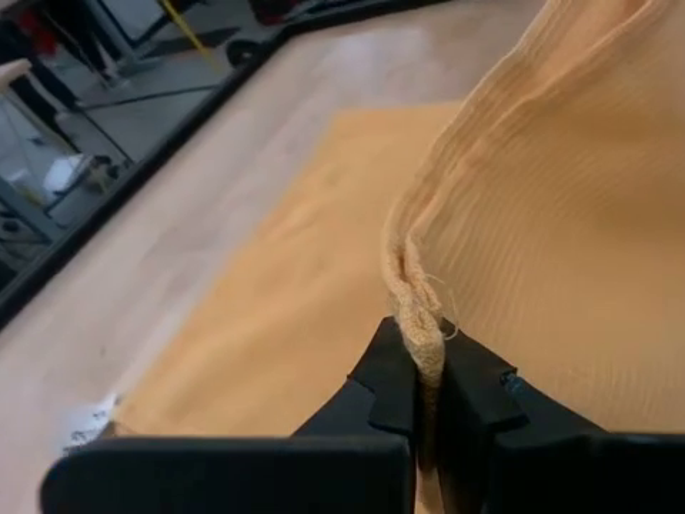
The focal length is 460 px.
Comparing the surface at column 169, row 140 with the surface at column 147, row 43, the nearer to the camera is the surface at column 169, row 140.
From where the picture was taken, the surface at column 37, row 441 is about 34.1 centimeters away.
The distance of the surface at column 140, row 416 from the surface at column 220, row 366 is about 6.3 centimeters.
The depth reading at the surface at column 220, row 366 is 31.8 centimeters.
